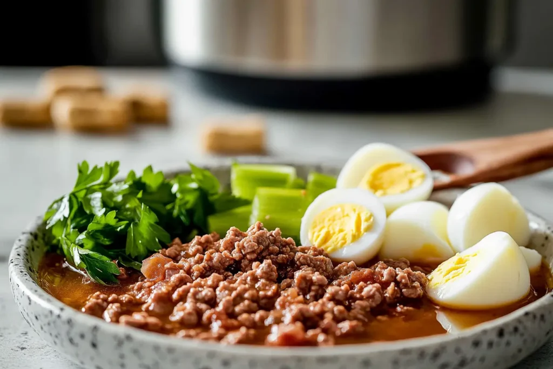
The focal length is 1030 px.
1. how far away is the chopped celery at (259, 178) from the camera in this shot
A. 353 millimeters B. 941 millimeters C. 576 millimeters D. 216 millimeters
C
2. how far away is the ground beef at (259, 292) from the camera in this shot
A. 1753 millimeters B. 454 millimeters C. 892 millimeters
B
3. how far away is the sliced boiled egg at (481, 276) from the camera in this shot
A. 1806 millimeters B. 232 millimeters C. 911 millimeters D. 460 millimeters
D
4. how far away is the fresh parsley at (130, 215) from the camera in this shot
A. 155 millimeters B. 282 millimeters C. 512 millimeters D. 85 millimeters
C
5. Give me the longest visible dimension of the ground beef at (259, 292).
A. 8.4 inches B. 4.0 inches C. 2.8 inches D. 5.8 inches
D
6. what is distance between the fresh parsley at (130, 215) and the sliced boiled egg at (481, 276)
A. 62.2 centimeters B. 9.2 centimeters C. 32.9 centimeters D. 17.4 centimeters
D
